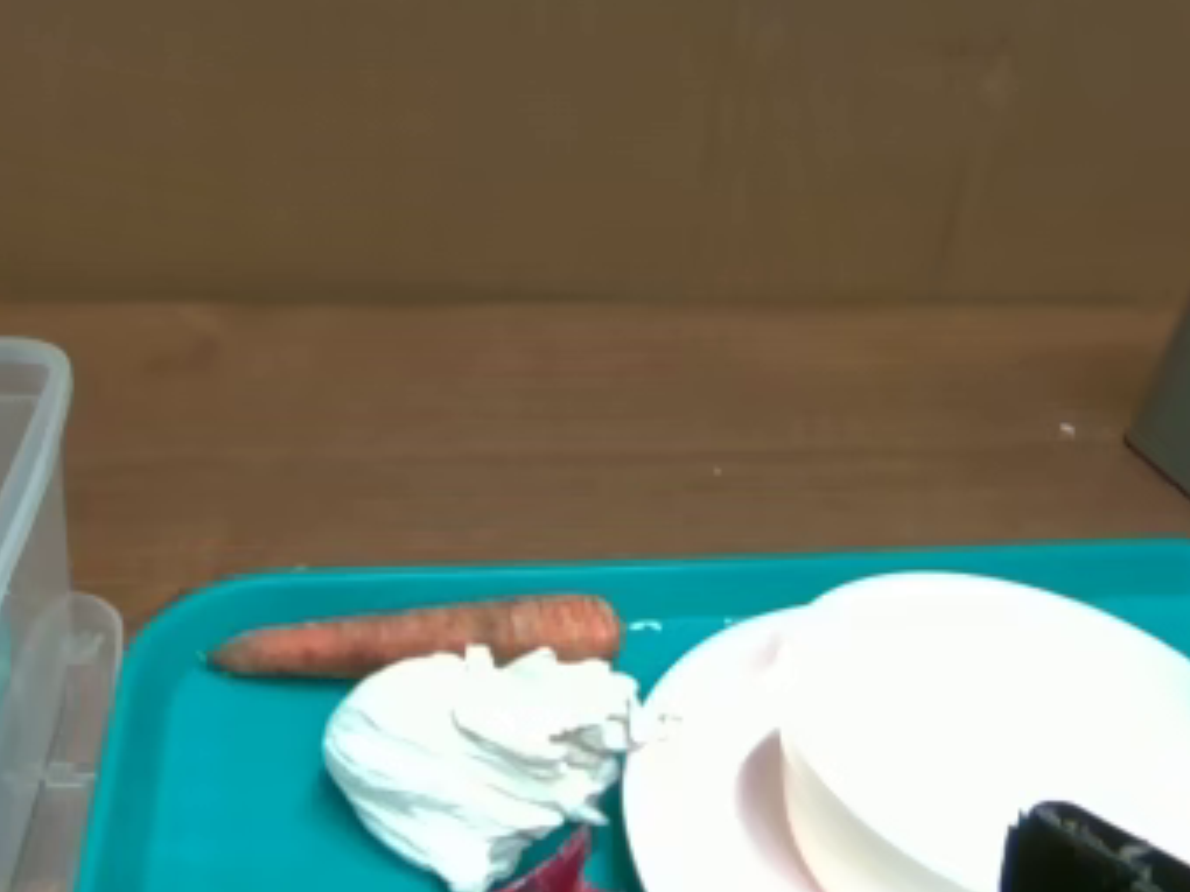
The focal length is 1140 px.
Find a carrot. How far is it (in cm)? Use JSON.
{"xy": [330, 648], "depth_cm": 34.9}
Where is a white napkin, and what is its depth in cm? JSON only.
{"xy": [477, 750], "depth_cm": 28.7}
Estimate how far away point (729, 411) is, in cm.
52.2
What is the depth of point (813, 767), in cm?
26.2
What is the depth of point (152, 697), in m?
0.335
